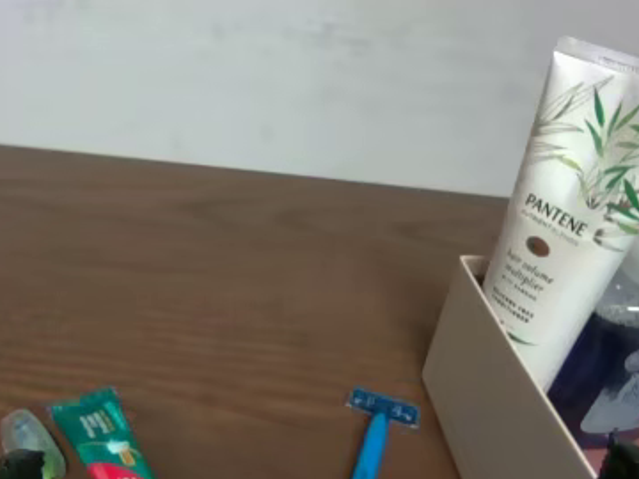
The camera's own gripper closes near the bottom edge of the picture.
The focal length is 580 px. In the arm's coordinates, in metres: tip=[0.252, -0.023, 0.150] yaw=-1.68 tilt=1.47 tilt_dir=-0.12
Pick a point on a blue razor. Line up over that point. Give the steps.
Blue razor: at (387, 410)
Where the gripper would land: below the picture
Gap right in the picture ≈ 0.070 m
Gap up in the picture ≈ 0.179 m
Picture right, in the arm's axes = (cos(yaw), sin(yaw)) = (cos(-1.68), sin(-1.68)) = (-0.109, -0.994)
Picture up, in the arm's axes = (-sin(yaw), cos(yaw)) = (0.994, -0.109)
Move = gap right × picture right + gap up × picture up = 0.070 × (-0.109, -0.994) + 0.179 × (0.994, -0.109) = (0.170, -0.089) m
Target = tip + move = (0.252, -0.023) + (0.170, -0.089) = (0.422, -0.112) m
Distance to move = √(0.170² + (-0.089)²) = 0.192 m
Already lined up (within 0.02 m)? 0.192 ≥ 0.02, so no
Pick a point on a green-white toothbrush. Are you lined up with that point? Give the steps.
Green-white toothbrush: at (25, 433)
Where the gripper would land: below the picture
Gap right in the picture ≈ -0.109 m
Gap up in the picture ≈ 0.119 m
Picture right, in the arm's axes = (cos(yaw), sin(yaw)) = (cos(-1.68), sin(-1.68)) = (-0.109, -0.994)
Picture up, in the arm's axes = (-sin(yaw), cos(yaw)) = (0.994, -0.109)
Move = gap right × picture right + gap up × picture up = -0.109 × (-0.109, -0.994) + 0.119 × (0.994, -0.109) = (0.130, 0.095) m
Target = tip + move = (0.252, -0.023) + (0.130, 0.095) = (0.382, 0.072) m
Distance to move = √(0.130² + 0.095²) = 0.161 m
Lined up (within 0.02 m)? 0.161 ≥ 0.02, so no
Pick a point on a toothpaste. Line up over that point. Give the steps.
Toothpaste: at (91, 423)
Where the gripper would land: below the picture
Gap right in the picture ≈ -0.086 m
Gap up in the picture ≈ 0.138 m
Picture right, in the arm's axes = (cos(yaw), sin(yaw)) = (cos(-1.68), sin(-1.68)) = (-0.109, -0.994)
Picture up, in the arm's axes = (-sin(yaw), cos(yaw)) = (0.994, -0.109)
Move = gap right × picture right + gap up × picture up = -0.086 × (-0.109, -0.994) + 0.138 × (0.994, -0.109) = (0.147, 0.070) m
Target = tip + move = (0.252, -0.023) + (0.147, 0.070) = (0.399, 0.047) m
Distance to move = √(0.147² + 0.070²) = 0.163 m
Already lined up (within 0.02 m)? 0.163 ≥ 0.02, so no
